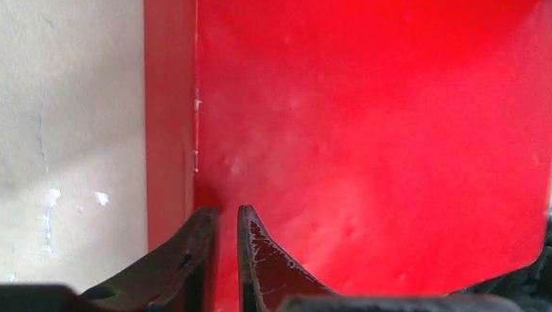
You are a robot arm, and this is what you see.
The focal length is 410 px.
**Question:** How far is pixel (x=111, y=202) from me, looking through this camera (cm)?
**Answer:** 20.2 cm

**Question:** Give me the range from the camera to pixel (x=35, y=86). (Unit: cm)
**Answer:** 17.2 cm

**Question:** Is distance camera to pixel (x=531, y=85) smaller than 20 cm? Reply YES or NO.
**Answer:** NO

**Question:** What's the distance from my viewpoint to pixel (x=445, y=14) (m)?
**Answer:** 0.203 m

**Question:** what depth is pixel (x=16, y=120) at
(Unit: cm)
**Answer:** 17.0 cm

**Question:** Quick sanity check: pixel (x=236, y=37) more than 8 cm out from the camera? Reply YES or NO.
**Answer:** YES

